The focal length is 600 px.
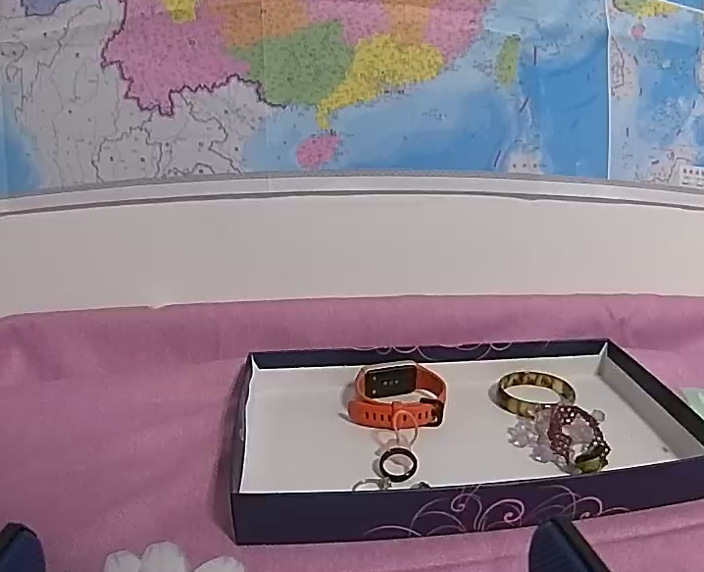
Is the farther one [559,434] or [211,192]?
[211,192]

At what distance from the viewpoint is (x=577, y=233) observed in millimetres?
555

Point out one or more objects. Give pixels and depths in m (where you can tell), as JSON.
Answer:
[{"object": "purple beaded bracelet", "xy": [570, 437]}, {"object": "orange watch", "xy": [397, 394]}, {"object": "brown-yellow bangle", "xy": [534, 391]}, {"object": "shallow dark purple box", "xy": [463, 514], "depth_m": 0.287}]

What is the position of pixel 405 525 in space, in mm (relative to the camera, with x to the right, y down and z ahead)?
(29, 119, 285)

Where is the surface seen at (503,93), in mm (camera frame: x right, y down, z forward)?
(138, -174, 515)

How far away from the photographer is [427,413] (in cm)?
39.5

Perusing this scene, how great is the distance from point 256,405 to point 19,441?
17.4 centimetres

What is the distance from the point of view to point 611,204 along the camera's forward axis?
0.552 m

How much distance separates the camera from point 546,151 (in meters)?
0.532

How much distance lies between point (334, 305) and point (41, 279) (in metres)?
0.275

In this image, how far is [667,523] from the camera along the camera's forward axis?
28.9 centimetres

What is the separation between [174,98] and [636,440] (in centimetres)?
45.2

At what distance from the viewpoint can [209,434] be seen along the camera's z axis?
1.271 feet

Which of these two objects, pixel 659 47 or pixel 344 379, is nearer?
pixel 344 379

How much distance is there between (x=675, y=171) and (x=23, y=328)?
65.6cm

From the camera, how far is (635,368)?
432 millimetres

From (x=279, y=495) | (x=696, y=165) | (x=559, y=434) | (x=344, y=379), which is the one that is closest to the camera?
(x=279, y=495)

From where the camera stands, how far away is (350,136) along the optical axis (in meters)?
0.513
